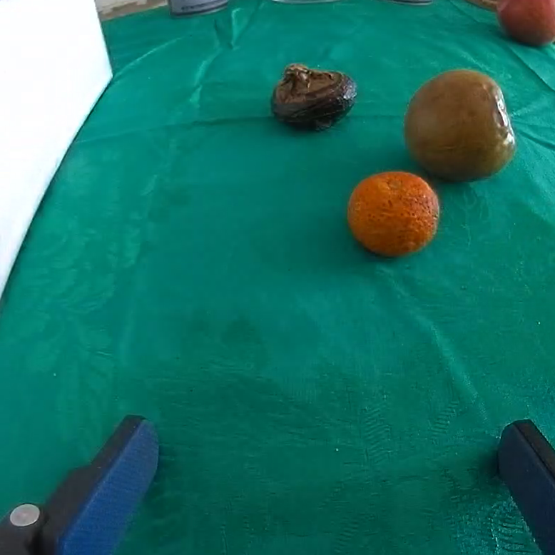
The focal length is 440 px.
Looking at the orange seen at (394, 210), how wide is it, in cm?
3.1 centimetres

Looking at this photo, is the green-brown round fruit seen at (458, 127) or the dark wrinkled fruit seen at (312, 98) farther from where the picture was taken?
the dark wrinkled fruit

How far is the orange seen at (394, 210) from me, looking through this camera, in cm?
13.8 centimetres

